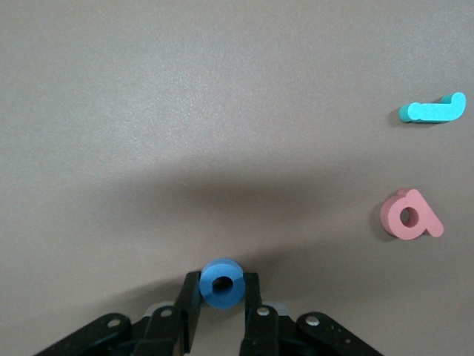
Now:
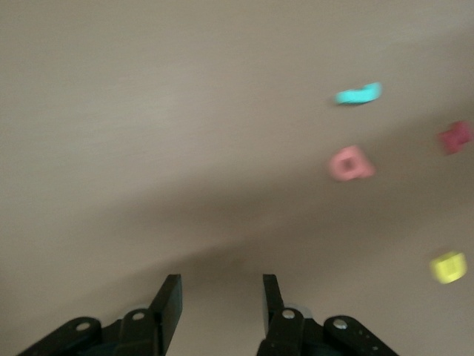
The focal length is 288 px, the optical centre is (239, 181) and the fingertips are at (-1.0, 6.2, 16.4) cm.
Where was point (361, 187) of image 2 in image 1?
[419, 251]
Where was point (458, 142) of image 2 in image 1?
out of view
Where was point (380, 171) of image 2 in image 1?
[449, 234]
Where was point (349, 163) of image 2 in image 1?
[407, 215]
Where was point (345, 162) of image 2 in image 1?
[400, 213]
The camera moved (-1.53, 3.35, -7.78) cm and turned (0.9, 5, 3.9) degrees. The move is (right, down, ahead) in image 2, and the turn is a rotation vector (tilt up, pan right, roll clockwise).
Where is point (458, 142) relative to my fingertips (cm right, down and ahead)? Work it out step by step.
Same point in image 1: out of view, so can't triangulate
Estimated depth ≈ 26.0 cm
Right of the camera ≈ 20.1 cm
Down from the camera ≈ -3.5 cm
From the fingertips = (right, down, depth) - fingertips = (20.1, -3.5, 26.0) - (-1.0, 6.2, 16.4) = (21.1, -9.7, 9.6) cm
Between the fingers? no
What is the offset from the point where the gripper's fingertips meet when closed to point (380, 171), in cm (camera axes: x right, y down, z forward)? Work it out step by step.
Same point in image 1: (449, 234)
Lens distortion: small
With the camera's turn undone = (449, 234) rotated by (-0.9, -5, -3.9) degrees = (416, 223)
Shift in y = 223 - 171 = 52 px
Pixels from centre = 223 - 181 = 42 px
Depth = (focal length * move down - pixels from centre * move ahead) / shift = (288 * 3.35 - 42 * (-7.78)) / 52 = (964.8 - (-326.76)) / 52 = 1291.56 / 52 = 24.8 cm
Right of the camera = (x - centre x) * depth / focal length = (380 - 239) * 24.8 / 288 = 12.1 cm
Down from the camera = (y - centre y) * depth / focal length = (171 - 181) * 24.8 / 288 = -0.9 cm
From the fingertips = (right, down, depth) - fingertips = (12.1, -0.9, 24.8) - (-1.0, 6.2, 16.4) = (13.1, -7.1, 8.4) cm
Between the fingers? no
